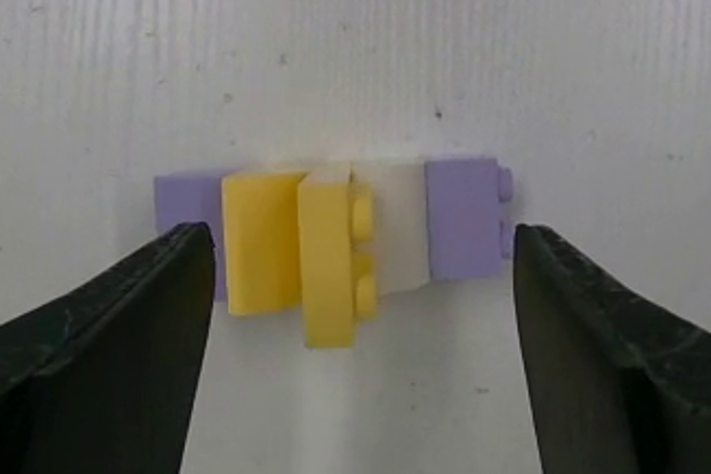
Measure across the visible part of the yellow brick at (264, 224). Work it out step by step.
Physical size ≈ 3.2 cm
Endpoints: (264, 172), (264, 312)
Apparent size = 312 - 172 = 140 px
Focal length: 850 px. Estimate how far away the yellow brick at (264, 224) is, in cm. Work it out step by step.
Distance = focal length · physical size / apparent size = 850 · 3.2 / 140 = 19.4 cm
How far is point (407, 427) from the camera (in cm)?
25.7
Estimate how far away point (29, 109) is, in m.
0.251
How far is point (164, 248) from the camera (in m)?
0.130
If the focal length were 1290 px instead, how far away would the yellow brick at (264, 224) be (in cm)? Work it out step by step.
Distance = focal length · physical size / apparent size = 1290 · 3.2 / 140 = 29.5 cm
